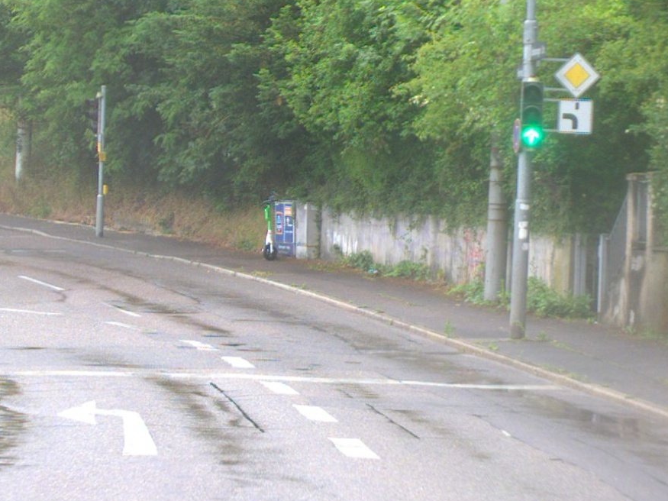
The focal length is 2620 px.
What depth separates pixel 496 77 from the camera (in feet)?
127

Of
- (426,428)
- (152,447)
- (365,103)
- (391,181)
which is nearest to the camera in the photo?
(152,447)

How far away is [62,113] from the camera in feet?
209

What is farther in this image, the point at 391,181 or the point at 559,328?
the point at 391,181

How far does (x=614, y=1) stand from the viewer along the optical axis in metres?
36.9

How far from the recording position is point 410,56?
4397 cm

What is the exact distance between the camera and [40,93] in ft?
211

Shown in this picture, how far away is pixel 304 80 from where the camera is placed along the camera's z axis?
1949 inches

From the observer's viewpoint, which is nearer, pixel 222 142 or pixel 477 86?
pixel 477 86

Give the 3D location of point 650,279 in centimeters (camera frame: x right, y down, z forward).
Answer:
(414, 37, 3430)

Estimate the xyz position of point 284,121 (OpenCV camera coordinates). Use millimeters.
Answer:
(-975, -2500, 51129)

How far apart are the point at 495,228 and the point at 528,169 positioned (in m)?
2.66

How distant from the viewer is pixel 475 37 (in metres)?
42.7

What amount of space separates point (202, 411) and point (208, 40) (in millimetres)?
25776

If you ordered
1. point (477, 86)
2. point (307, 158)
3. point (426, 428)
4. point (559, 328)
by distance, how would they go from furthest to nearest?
point (307, 158), point (477, 86), point (559, 328), point (426, 428)

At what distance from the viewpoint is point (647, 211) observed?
3707 centimetres

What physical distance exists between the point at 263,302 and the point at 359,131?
3589 millimetres

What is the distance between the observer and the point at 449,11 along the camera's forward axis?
141 ft

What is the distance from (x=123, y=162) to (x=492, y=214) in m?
17.1

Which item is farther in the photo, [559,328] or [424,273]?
[424,273]

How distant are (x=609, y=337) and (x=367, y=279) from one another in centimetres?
1344

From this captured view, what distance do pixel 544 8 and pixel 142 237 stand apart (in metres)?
26.6

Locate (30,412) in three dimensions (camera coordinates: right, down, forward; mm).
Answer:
(-2679, 1417, 23087)
